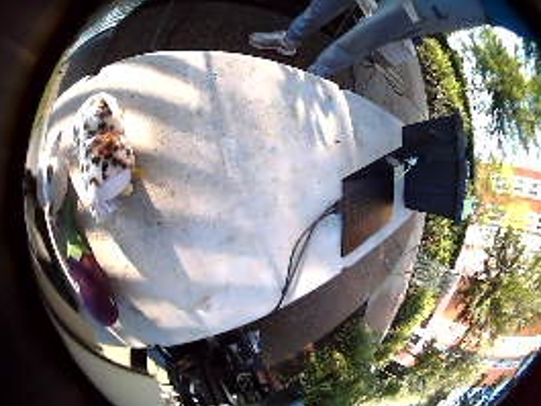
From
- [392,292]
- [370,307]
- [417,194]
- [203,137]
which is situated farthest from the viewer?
[392,292]

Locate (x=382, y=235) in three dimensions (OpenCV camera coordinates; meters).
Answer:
(0.486, 0.154, 0.557)

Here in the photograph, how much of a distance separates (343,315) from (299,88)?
2112 millimetres

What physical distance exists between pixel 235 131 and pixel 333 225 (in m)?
0.33

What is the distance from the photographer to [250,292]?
0.31 m

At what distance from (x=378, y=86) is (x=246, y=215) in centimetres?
179.0

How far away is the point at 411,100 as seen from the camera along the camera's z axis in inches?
55.07

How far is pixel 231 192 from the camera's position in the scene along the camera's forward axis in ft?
0.86

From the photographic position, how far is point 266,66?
24.3 centimetres

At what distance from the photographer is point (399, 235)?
69.54 inches

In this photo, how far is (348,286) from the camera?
4.386 ft

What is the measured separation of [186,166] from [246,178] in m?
0.10

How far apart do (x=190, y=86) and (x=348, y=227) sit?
18.99 inches

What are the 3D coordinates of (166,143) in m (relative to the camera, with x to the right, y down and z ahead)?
(-0.165, -0.086, 0.208)

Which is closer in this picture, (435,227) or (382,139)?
(382,139)

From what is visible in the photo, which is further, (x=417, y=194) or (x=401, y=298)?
(x=401, y=298)

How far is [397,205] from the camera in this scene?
0.58 meters

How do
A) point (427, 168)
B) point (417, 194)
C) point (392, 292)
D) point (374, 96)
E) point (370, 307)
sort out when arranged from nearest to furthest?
1. point (427, 168)
2. point (417, 194)
3. point (374, 96)
4. point (370, 307)
5. point (392, 292)

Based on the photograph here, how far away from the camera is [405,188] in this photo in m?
0.57

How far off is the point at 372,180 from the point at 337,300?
143.1 centimetres

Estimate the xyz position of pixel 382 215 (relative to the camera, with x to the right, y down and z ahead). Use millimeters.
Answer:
(423, 54, 487)

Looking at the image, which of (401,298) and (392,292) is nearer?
(392,292)

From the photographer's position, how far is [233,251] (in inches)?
11.11
